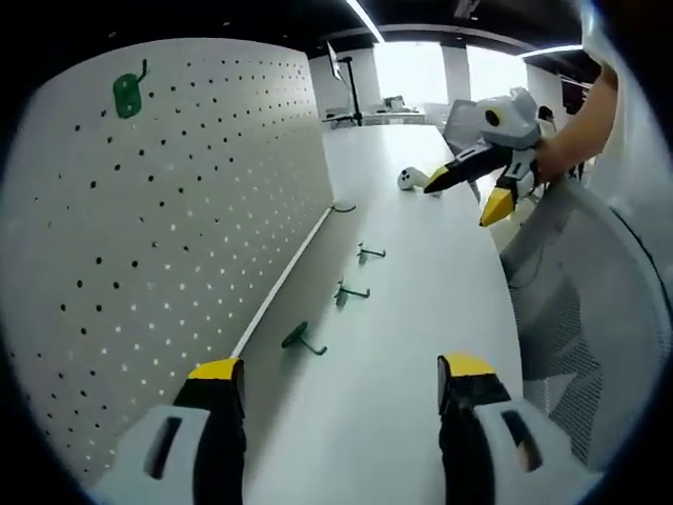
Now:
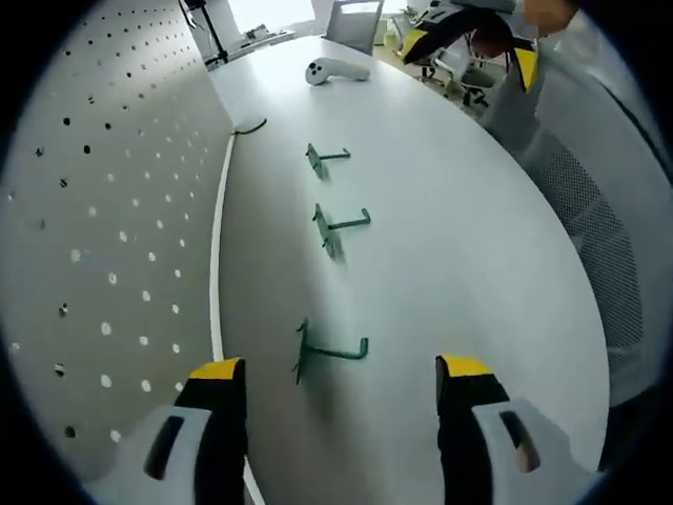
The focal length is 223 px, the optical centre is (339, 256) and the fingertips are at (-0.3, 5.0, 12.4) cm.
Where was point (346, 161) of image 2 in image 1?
[380, 259]
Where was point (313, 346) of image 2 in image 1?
[301, 337]
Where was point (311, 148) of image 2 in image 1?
[362, 242]
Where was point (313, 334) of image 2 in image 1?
[305, 332]
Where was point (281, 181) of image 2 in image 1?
[336, 257]
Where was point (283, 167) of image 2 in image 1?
[343, 248]
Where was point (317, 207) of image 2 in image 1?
[343, 278]
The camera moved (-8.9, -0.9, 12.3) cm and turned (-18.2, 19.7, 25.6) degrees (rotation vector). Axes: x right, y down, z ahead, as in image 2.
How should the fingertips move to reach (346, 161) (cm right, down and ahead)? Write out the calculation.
Same point in image 1: (380, 259)
Lens distortion: small
Without the rotation = (380, 259) rotated by (18.2, -19.7, -25.6) degrees = (285, 186)
Parallax in x = 285 − 346 = -61 px
Pixels from centre = 285 − 339 = -54 px
Depth = (focal length × move right − pixels from centre × move ahead) ÷ parallax = (223 × (-8.9) − (-54) × 12.3) ÷ (-61) = (-1984.7 − (-664.2)) ÷ (-61) = -1320.5 ÷ (-61) = 21.6 cm
Right of the camera ≈ 0.7 cm
Down from the camera ≈ -9.9 cm
From the fingertips = (right, down, depth) − fingertips = (0.7, -9.9, 21.6) − (-0.3, 5.0, 12.4) = (1.0, -14.9, 9.2) cm
Between the fingers? no
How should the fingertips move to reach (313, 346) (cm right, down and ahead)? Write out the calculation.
Same point in image 1: (301, 337)
Lens distortion: small
Without the rotation = (301, 337) rotated by (18.2, -19.7, -25.6) degrees = (248, 294)
Parallax in x = 248 − 313 = -65 px
Pixels from centre = 248 − 339 = -91 px
Depth = (focal length × move right − pixels from centre × move ahead) ÷ parallax = (223 × (-8.9) − (-91) × 12.3) ÷ (-65) = (-1984.7 − (-1119.3)) ÷ (-65) = -865.4 ÷ (-65) = 13.3 cm
Right of the camera ≈ -1.6 cm
Down from the camera ≈ 5.6 cm
From the fingertips = (right, down, depth) − fingertips = (-1.6, 5.6, 13.3) − (-0.3, 5.0, 12.4) = (-1.3, 0.6, 0.9) cm
Between the fingers? maybe
